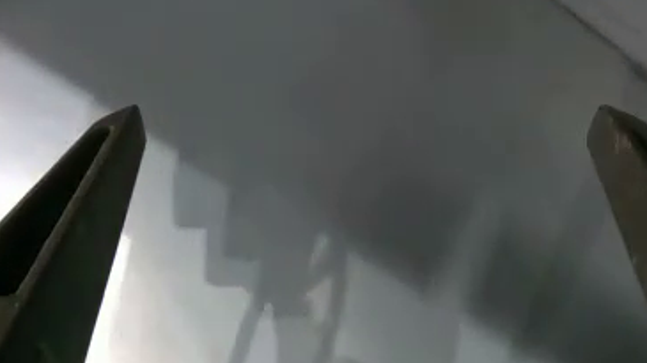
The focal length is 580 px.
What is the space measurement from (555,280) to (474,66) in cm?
11.0

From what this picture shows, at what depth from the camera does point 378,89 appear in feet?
0.855

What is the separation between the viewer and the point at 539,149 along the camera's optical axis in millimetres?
284

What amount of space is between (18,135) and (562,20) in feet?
0.806

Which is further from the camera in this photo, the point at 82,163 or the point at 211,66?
the point at 211,66

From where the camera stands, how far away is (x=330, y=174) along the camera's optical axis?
0.822 ft

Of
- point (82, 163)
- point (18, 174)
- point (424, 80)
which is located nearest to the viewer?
point (82, 163)

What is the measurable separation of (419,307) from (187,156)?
120 millimetres

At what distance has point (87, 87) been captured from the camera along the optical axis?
222 mm

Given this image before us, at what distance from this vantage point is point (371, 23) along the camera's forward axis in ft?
0.856

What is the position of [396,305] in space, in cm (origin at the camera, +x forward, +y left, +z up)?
(25.6, -3.1, -5.3)

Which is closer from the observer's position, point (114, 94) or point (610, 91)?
point (114, 94)

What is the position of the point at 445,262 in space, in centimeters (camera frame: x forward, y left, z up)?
(26.5, -5.5, -3.6)

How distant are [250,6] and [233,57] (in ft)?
0.080

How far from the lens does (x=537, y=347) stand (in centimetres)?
27.5

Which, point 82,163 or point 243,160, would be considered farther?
point 243,160

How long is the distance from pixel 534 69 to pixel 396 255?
11.6 centimetres

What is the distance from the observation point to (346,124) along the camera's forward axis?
255 mm

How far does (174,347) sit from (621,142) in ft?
0.577

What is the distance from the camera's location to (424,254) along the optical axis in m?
0.262

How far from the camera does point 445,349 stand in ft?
0.857

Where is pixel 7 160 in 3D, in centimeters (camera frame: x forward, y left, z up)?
(21.2, 11.6, 0.8)

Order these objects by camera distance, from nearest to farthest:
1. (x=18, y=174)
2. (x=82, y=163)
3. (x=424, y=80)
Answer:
(x=82, y=163)
(x=18, y=174)
(x=424, y=80)
